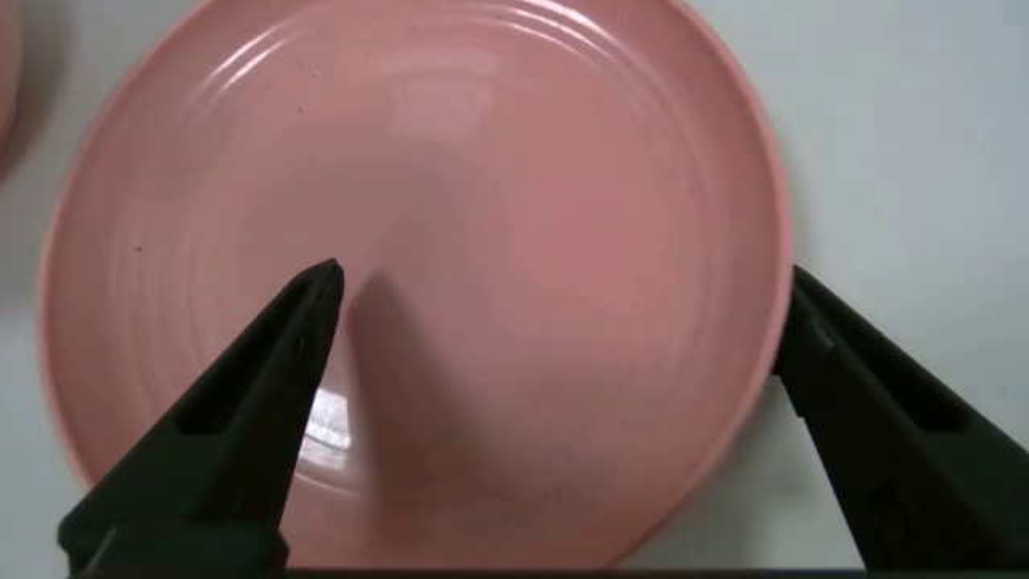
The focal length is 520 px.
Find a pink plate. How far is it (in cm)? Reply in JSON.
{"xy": [481, 177], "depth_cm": 13.4}
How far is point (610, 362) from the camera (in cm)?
12.1
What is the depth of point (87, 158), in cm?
13.2
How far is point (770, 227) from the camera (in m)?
0.11
